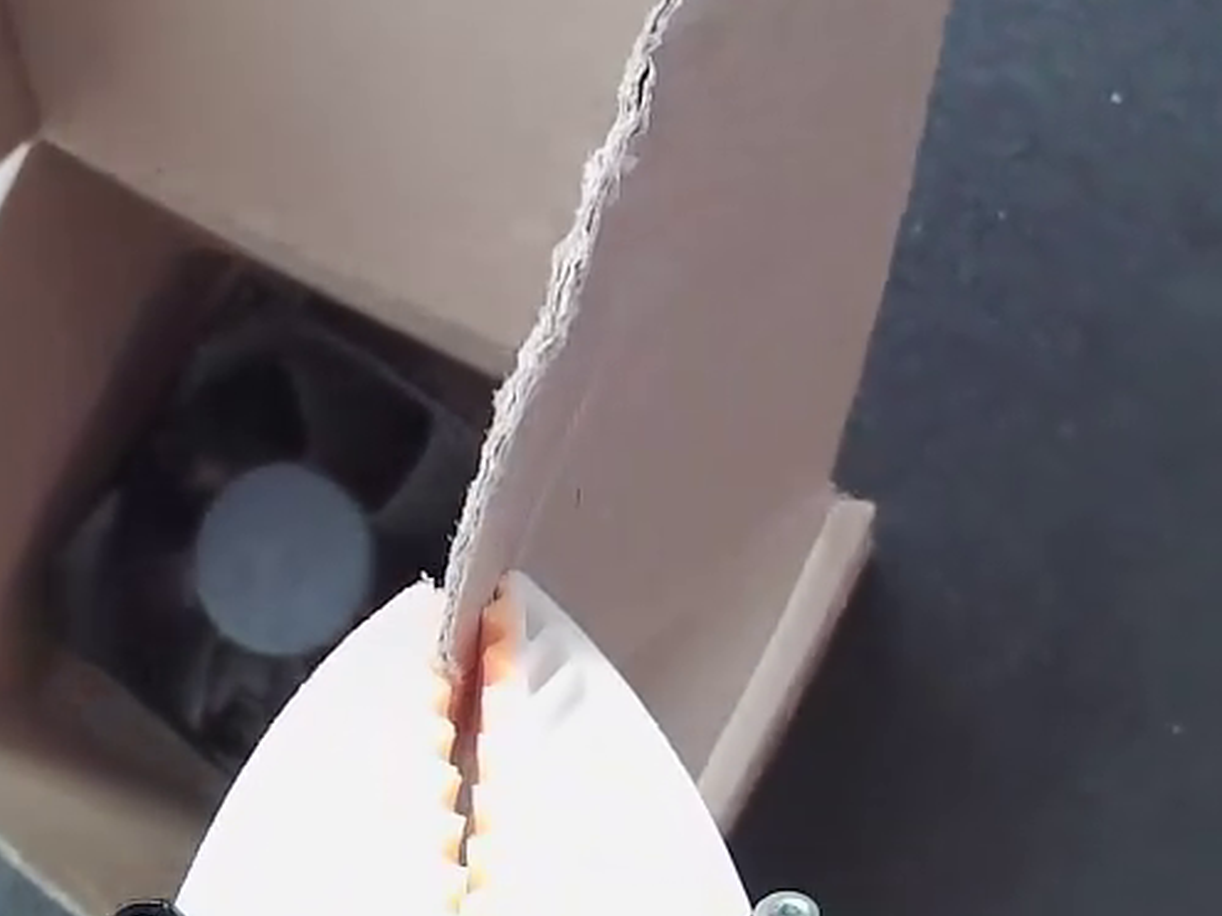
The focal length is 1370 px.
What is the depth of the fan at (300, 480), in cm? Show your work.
True size ≈ 9.4 cm
Edge pixels: (126, 683), (400, 365)
Size in pixels = √((400 − 126)² + (683 − 365)²) = 420 px
Depth = focal length × true size ÷ size in pixels = 1370 × 9.4 ÷ 420 = 30.7 cm
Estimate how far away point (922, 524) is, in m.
0.276
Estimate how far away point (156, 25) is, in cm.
22.5
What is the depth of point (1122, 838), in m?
0.246
